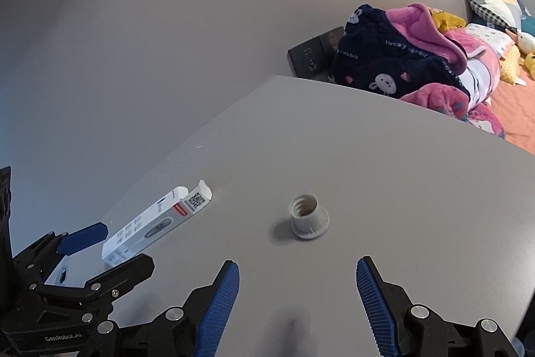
What is the distance between the camera and the small grey cap at column 309, row 217? I need it in millimetres. Answer in a sentence.
I'd say 189 mm.

Width across the small grey cap at column 309, row 217, please. I need it in millimetres. Tell me briefly.
About 30 mm, judging by the image.

From where this photo was taken, how far away is the open white carton at column 157, row 225? I need it in millimetres. Tell me briefly.
Estimated at 254 mm.

